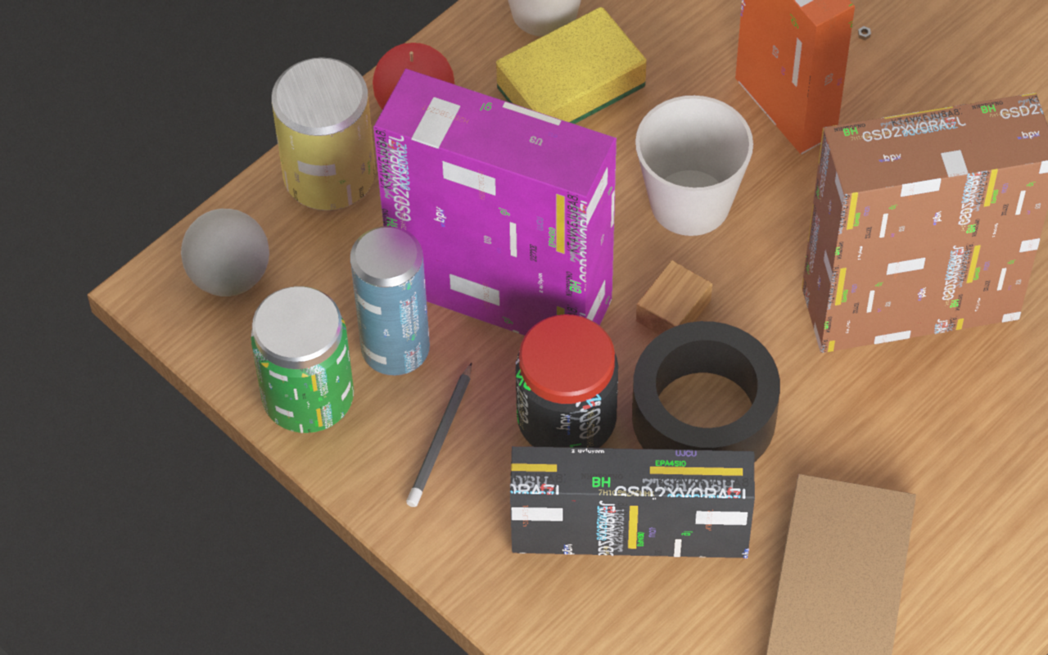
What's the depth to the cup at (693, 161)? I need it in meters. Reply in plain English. 2.23 m or so.
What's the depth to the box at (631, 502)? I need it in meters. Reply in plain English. 1.99 m or so.
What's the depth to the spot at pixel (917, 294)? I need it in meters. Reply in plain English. 2.10 m or so.
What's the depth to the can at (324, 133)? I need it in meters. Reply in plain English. 2.13 m or so.
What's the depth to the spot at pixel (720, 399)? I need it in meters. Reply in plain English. 2.13 m or so.
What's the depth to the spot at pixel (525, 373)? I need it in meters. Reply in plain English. 2.03 m or so.
